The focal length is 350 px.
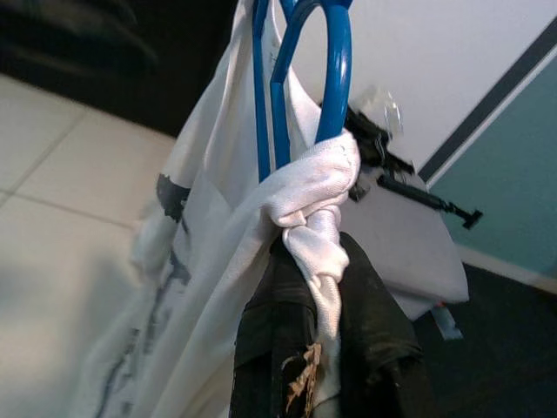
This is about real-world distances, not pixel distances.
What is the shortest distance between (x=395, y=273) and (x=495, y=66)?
70.2 centimetres

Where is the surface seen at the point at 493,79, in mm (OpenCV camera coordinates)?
(649, -375, 1058)

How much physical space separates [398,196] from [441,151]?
1.037 feet

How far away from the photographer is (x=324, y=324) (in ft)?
0.21

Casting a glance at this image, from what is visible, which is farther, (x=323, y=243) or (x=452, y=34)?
(x=452, y=34)

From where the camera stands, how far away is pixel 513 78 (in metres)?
1.06

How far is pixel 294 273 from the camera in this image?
0.226ft

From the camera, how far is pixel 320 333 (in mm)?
63

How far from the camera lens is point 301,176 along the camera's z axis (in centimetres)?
8.2

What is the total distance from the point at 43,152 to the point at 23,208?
0.699ft

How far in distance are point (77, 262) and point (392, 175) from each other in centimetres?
92.2

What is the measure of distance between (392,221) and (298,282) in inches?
36.72

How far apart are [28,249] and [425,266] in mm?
993

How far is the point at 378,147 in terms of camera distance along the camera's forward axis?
3.387 feet

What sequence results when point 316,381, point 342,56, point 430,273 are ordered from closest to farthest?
point 316,381
point 342,56
point 430,273

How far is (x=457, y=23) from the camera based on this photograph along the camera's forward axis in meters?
0.96

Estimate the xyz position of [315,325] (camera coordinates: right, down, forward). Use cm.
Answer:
(0.7, 2.2, 6.4)

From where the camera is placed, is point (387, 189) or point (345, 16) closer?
point (345, 16)

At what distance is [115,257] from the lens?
932mm

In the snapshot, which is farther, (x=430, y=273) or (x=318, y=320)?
(x=430, y=273)

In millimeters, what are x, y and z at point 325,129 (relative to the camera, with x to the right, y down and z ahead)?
(12, -19, 88)

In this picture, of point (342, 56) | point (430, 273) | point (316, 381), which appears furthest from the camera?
point (430, 273)

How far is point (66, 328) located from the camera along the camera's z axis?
31.53 inches
